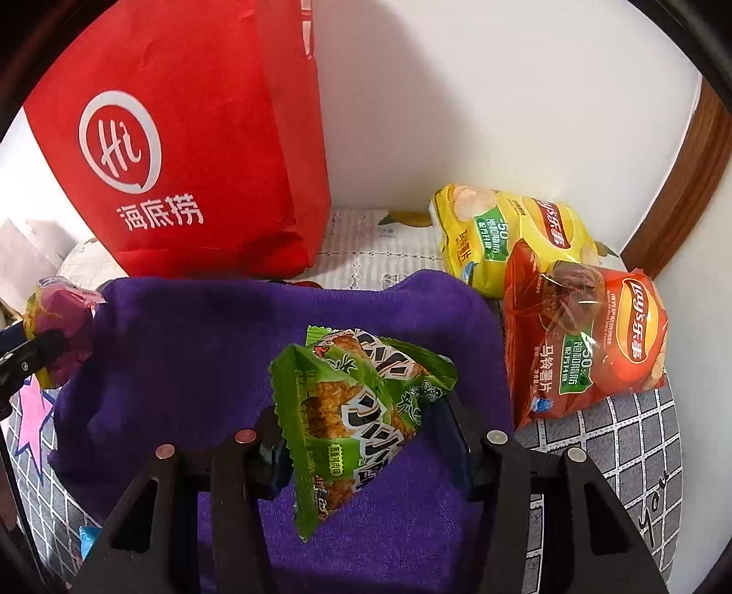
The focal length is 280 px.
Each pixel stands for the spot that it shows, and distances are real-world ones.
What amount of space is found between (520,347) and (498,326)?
0.065 feet

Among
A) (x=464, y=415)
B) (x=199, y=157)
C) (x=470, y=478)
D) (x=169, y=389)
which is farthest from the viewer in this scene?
(x=169, y=389)

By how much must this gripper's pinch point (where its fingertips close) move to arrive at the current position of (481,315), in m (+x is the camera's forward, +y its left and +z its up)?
(0.035, -0.066, 0.034)

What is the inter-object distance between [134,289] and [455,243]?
11.04 inches

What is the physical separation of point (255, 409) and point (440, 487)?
128mm

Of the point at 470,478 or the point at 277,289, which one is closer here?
the point at 470,478

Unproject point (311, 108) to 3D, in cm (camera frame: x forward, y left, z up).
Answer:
(16.6, 4.4, 15.0)

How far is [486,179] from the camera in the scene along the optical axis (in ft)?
0.854

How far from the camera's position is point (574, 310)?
0.471ft

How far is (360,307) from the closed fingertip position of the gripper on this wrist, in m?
0.065

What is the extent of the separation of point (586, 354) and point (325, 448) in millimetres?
170

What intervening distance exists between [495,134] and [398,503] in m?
0.314

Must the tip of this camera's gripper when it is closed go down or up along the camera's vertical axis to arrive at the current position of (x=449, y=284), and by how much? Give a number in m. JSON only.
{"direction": "up", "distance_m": 0.054}

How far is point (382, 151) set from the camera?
0.791ft

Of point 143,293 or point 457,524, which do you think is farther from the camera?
point 143,293

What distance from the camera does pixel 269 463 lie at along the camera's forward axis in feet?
0.218

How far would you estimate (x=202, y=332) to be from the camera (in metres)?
0.188

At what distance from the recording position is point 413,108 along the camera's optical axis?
0.664ft

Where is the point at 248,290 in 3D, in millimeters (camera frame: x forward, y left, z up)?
(182, 85, 14)

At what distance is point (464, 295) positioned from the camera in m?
0.173

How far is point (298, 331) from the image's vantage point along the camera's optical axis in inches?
7.32

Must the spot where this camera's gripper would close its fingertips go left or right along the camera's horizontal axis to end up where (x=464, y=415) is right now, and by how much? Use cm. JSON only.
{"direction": "right", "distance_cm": 2.9}

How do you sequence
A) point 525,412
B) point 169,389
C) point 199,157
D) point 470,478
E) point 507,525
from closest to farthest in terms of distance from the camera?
point 507,525 < point 470,478 < point 199,157 < point 525,412 < point 169,389

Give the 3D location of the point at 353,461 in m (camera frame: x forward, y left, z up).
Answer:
(0.078, 0.005, -0.047)

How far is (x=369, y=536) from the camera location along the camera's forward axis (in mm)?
126

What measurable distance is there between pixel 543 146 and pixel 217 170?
29.6cm

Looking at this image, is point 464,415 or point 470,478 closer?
point 470,478
